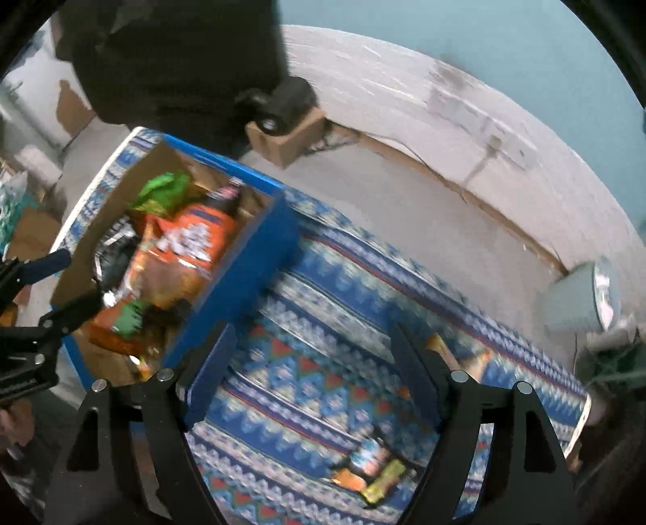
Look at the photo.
(1) Which is at less depth: point (405, 229) or point (445, 76)?
Solution: Point (445, 76)
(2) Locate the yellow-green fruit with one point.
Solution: I can't see the yellow-green fruit here.
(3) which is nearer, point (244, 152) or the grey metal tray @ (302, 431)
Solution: I can't spot any grey metal tray.
(4) Find the patterned cloth. Give the pixel, then the depth in centimetres.
Solution: (323, 384), 25.8cm
